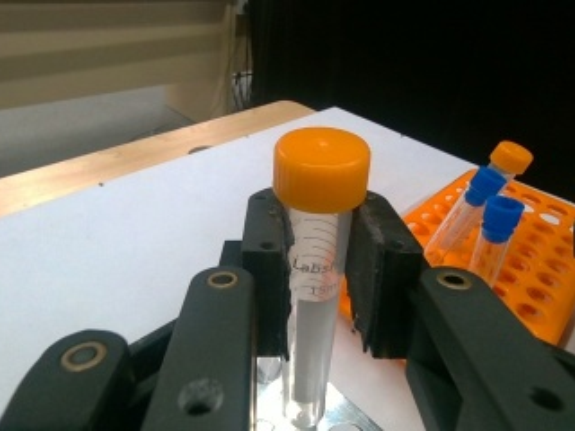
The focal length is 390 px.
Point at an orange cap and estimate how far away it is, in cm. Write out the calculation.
Pixel: (511, 157)
Edge pixels: (497, 148), (525, 167)
Size in the image = sqrt((525 - 497)**2 + (167 - 148)**2) = 34 px
True size ~ 2.0 cm
Distance from the camera = focal length * true size / size in the image = 390 * 2.0 / 34 = 22.9 cm
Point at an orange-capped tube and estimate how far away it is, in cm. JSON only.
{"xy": [320, 171], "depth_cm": 7.7}
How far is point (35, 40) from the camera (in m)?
1.29
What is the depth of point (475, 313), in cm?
6.4
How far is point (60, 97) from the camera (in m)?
1.44
